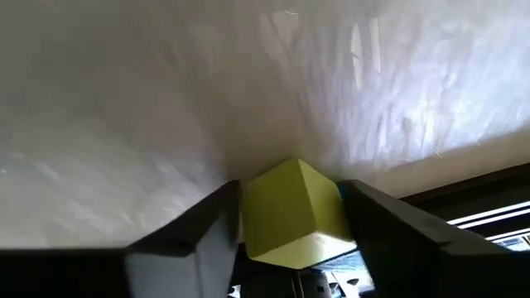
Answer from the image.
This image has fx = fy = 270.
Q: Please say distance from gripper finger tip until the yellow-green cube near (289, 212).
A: 0.8 inches
